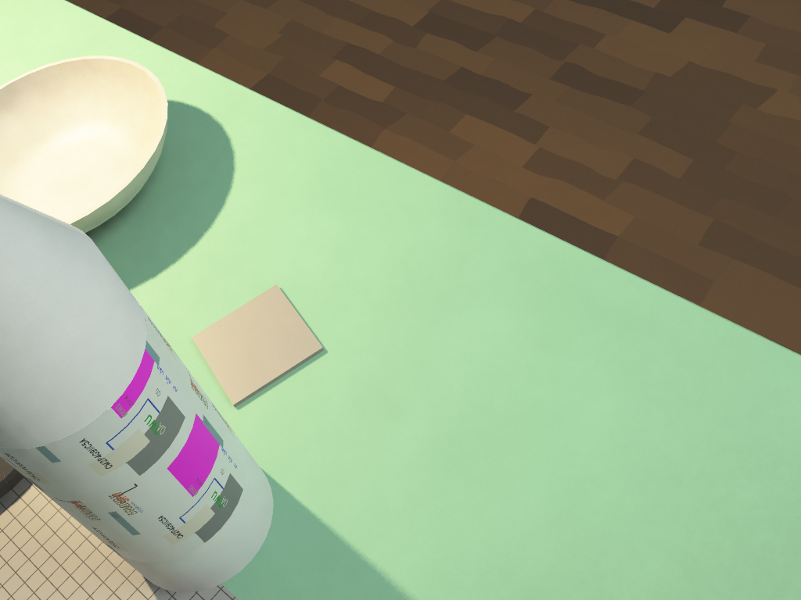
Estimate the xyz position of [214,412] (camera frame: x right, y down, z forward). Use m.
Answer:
(-0.081, 0.049, 0.420)

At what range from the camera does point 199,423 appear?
0.397m

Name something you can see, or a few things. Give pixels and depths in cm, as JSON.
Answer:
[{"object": "bowl", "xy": [80, 137], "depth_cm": 67.3}]

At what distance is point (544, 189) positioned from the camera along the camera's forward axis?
1.455 meters

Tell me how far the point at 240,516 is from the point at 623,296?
22.5 centimetres

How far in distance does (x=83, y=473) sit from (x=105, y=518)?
3.8cm

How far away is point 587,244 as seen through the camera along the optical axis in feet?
4.518

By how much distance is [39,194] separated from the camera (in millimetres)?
648

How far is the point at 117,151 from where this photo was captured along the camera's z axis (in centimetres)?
65.6

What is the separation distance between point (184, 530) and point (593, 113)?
4.093 ft

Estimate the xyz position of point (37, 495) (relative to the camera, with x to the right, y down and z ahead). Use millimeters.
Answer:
(-192, 104, 510)

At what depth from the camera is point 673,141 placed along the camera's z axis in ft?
4.777

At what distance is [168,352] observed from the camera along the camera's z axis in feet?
1.247

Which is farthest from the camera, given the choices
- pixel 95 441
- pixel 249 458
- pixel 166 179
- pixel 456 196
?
pixel 166 179

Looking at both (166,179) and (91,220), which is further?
(166,179)

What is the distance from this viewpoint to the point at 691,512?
1.409 feet

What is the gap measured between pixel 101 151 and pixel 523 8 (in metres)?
1.213

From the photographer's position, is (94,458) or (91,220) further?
(91,220)
